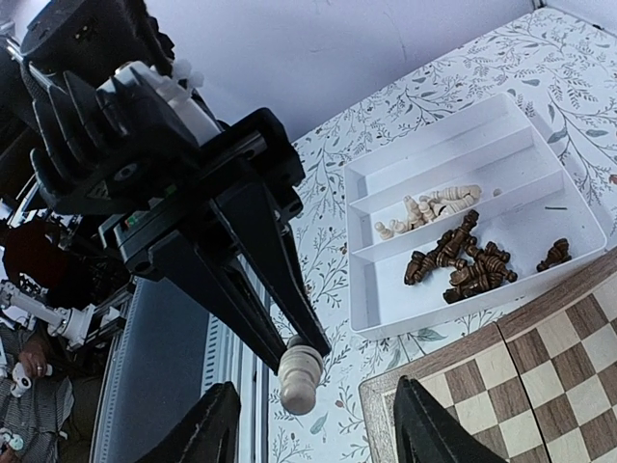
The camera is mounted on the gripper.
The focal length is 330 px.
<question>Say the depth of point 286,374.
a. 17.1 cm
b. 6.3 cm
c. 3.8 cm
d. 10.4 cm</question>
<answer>d</answer>
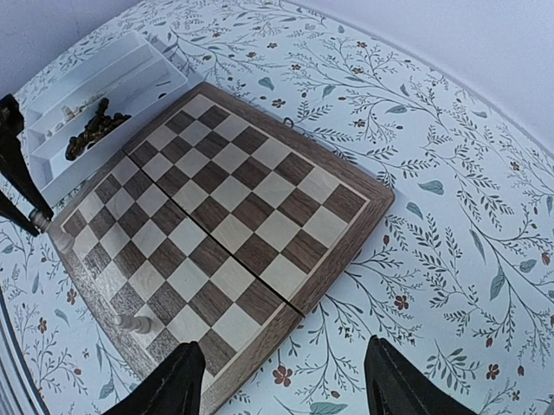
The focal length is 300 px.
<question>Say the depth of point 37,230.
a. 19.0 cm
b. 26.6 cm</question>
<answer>a</answer>
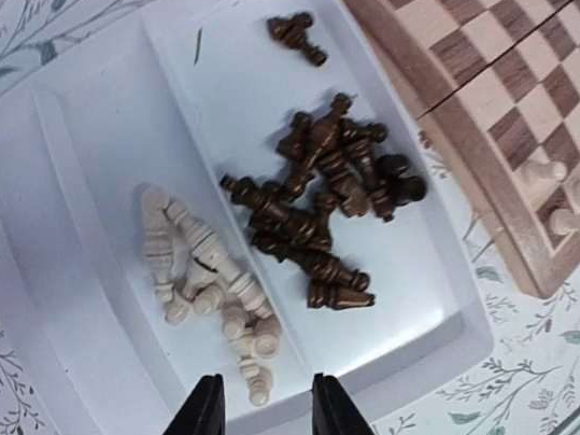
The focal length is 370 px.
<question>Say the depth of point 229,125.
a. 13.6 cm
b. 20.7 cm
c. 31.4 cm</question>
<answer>b</answer>
